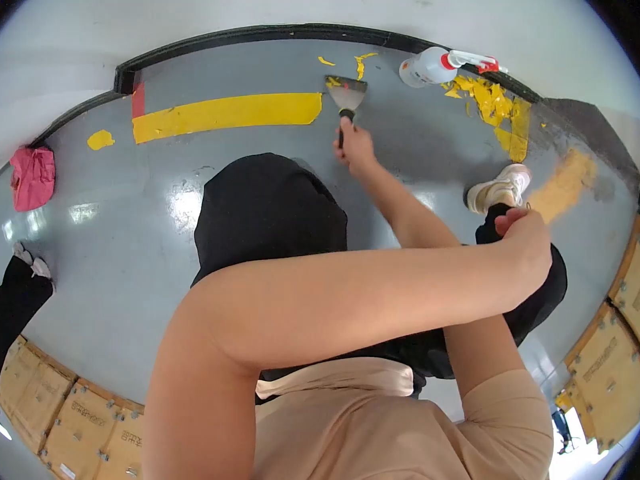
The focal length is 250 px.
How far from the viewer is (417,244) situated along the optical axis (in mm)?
312

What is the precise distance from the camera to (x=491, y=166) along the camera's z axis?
1.797ft

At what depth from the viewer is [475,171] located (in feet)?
1.840

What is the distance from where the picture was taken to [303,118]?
0.508 meters

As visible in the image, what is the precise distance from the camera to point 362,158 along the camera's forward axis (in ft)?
1.261

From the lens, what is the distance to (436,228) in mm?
303

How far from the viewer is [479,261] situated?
121 millimetres

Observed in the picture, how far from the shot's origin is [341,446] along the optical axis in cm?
14.3

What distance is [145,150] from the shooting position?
51.6 cm
